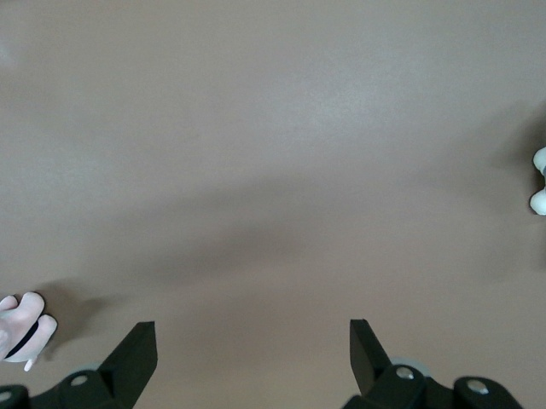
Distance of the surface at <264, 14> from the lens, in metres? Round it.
0.51 metres
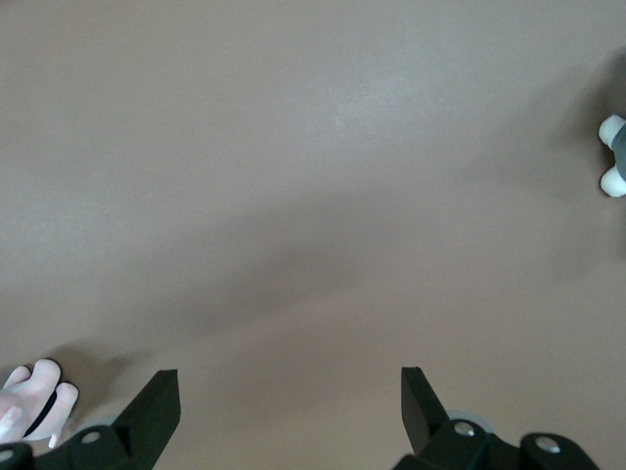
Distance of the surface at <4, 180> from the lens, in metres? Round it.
0.56 metres
